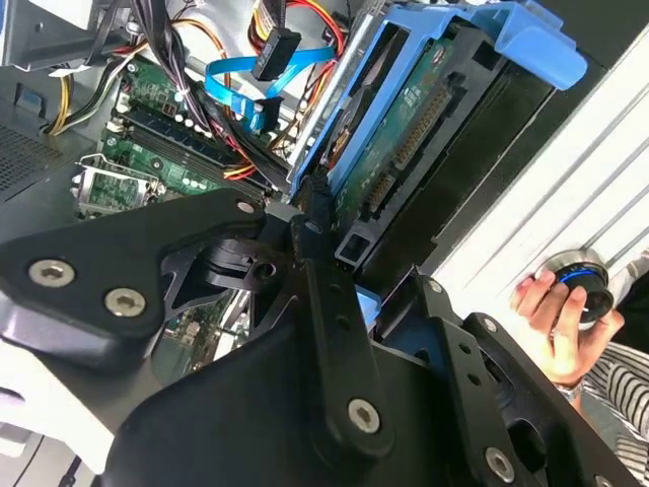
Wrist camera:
### Is it the spot at [607, 165] or the spot at [357, 318] that's farther from the camera?
the spot at [607, 165]

### is there a round knob here
(yes/no)
yes

